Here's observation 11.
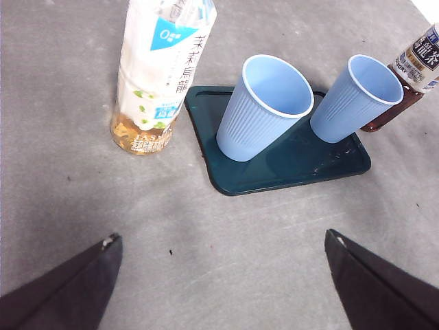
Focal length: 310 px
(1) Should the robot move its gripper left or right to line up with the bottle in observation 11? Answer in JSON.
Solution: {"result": "right"}
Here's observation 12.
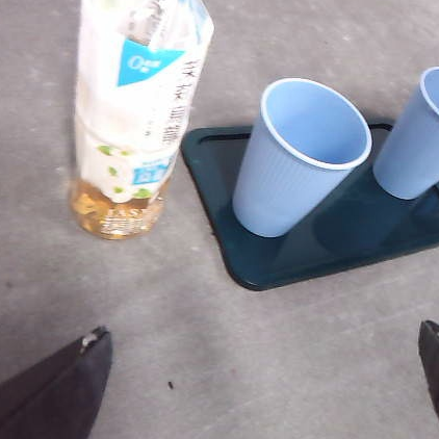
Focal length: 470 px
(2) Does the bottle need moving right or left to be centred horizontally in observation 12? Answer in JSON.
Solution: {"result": "right"}
